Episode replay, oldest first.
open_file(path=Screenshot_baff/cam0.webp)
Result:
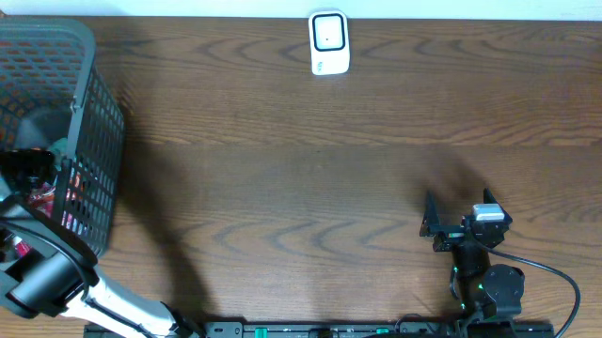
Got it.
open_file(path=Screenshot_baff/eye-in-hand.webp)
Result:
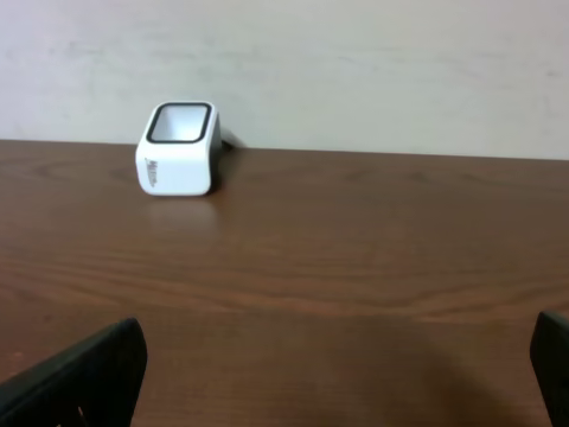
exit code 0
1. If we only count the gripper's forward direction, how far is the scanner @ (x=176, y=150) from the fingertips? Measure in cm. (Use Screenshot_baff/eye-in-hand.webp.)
Looks like 36.9 centimetres.
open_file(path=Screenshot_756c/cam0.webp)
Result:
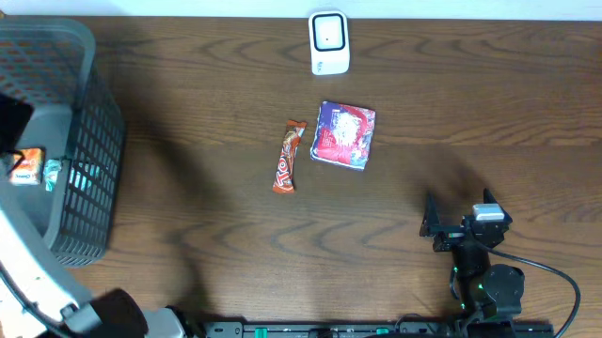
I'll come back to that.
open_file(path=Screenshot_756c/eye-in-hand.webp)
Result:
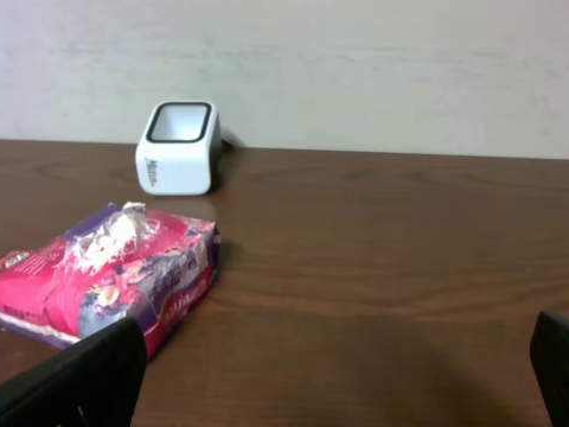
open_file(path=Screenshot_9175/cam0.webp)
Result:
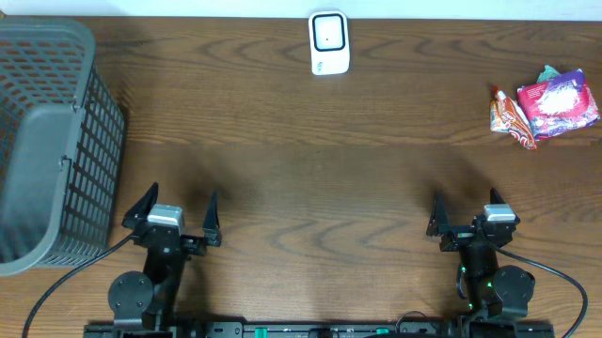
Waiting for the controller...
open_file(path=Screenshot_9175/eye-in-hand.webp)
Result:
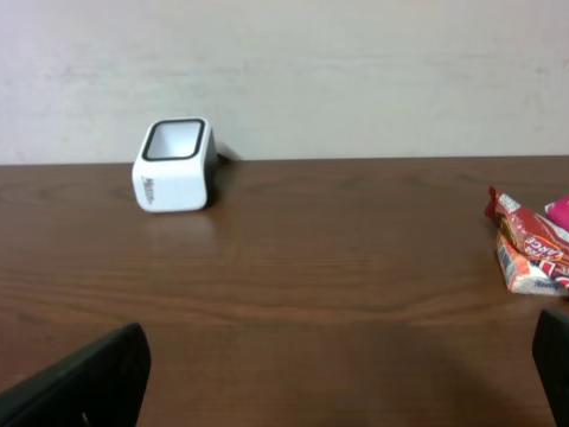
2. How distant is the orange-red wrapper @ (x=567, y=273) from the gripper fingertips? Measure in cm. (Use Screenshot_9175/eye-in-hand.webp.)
Roughly 30.0 centimetres.
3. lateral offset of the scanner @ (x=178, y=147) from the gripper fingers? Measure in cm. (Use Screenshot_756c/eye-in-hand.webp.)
18.4 centimetres left, approximately.
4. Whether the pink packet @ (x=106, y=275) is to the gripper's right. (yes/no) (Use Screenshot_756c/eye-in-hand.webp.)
no
